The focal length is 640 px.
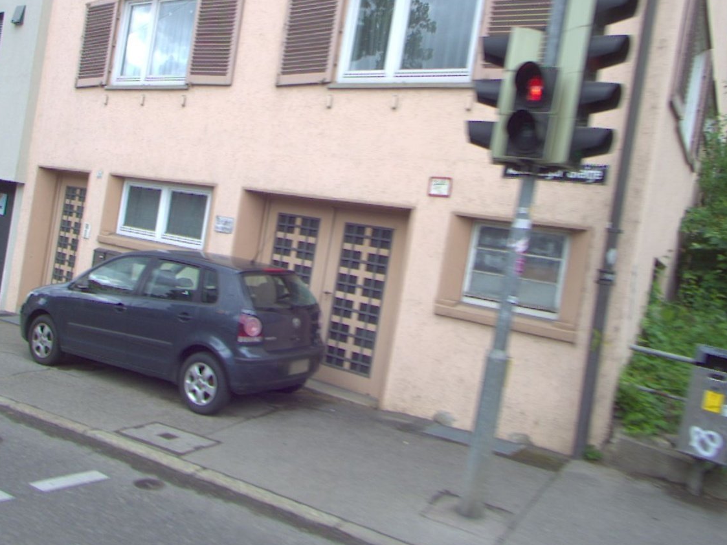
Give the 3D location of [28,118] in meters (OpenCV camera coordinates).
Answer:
(-5.82, -2.56, 10.54)

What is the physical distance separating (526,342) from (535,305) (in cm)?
38

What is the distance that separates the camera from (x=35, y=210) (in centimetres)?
1054

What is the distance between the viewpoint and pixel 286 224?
8238 millimetres

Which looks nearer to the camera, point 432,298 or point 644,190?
point 644,190

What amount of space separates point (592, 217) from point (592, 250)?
0.30 metres

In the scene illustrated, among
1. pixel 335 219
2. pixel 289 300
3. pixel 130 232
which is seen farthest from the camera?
pixel 130 232

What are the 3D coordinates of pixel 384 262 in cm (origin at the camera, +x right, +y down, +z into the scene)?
(24, -11, 753)

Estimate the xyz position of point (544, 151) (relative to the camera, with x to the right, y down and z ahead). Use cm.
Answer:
(114, -74, 418)

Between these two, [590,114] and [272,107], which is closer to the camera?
[590,114]

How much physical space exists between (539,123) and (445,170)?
2.77m

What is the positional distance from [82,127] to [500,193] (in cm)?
700

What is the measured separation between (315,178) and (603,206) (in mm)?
3230

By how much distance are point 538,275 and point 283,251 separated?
10.8 ft

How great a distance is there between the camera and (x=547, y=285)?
6.50m

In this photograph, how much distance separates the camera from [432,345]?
22.4 ft

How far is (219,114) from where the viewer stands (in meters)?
8.55

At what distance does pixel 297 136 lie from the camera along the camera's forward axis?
787 cm

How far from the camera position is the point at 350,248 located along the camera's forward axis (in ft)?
25.6

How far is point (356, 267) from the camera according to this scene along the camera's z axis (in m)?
7.74

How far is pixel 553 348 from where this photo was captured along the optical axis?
6277mm

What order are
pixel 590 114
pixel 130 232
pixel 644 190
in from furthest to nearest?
1. pixel 130 232
2. pixel 644 190
3. pixel 590 114

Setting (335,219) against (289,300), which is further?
(335,219)
